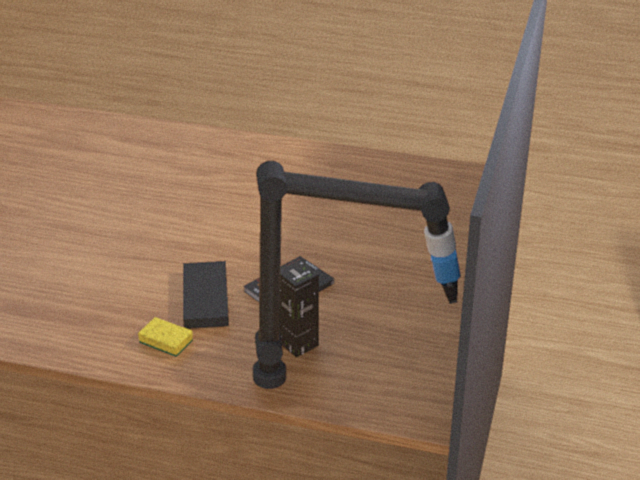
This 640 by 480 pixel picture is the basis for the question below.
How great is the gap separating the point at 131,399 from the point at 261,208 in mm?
1501

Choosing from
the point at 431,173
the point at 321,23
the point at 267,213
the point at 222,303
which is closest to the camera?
the point at 267,213

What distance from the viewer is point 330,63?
213.82 inches

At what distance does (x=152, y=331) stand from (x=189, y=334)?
0.274 feet

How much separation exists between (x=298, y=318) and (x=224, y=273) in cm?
33.0

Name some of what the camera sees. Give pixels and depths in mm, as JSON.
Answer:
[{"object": "sponge", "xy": [165, 337], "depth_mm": 2631}]

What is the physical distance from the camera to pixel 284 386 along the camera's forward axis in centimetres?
254.3

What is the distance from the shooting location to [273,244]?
2332 millimetres

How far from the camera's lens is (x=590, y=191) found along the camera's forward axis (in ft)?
14.960

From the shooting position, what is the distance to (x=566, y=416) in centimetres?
355.5

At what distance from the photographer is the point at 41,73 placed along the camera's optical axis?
534.8 cm

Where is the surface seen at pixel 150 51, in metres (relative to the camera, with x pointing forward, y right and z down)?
(5.529, -0.790, -0.879)

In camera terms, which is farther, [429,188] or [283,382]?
[283,382]

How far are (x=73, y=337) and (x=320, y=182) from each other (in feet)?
2.515

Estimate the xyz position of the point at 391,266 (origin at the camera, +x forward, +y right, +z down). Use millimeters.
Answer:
(2894, 175, 65)

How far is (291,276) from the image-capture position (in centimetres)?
252.7

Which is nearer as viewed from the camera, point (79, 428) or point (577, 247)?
point (79, 428)

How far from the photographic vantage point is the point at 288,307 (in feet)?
8.401
